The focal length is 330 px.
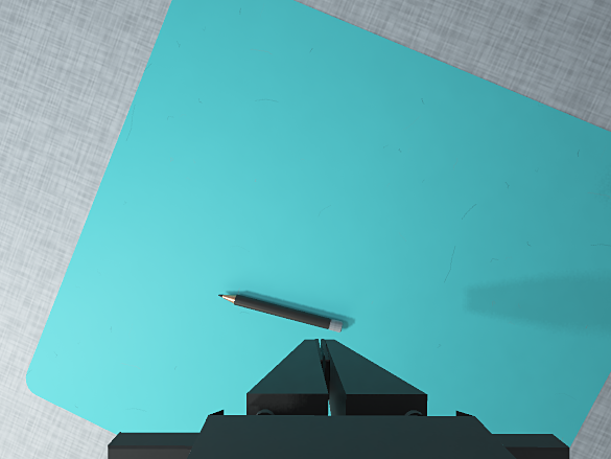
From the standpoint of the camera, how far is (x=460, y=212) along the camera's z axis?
278 mm

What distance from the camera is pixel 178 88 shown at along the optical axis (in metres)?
0.287

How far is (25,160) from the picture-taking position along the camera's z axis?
297 mm

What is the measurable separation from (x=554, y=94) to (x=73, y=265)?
1.426ft

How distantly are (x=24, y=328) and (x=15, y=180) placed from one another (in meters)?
0.137

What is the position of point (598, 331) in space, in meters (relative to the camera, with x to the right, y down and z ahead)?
(0.241, 0.084, 0.275)

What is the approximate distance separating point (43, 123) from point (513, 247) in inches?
16.60

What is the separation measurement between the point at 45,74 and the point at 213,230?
8.07 inches

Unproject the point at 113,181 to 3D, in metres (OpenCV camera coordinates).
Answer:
(-0.171, -0.042, 0.293)

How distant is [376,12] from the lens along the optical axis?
10.92 inches

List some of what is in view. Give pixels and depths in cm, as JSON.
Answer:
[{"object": "pen", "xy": [284, 312], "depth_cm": 27.9}]

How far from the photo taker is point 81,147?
0.965 ft

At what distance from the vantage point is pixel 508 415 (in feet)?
0.923

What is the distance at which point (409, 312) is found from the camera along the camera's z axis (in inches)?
11.13

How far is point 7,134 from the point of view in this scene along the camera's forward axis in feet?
0.975
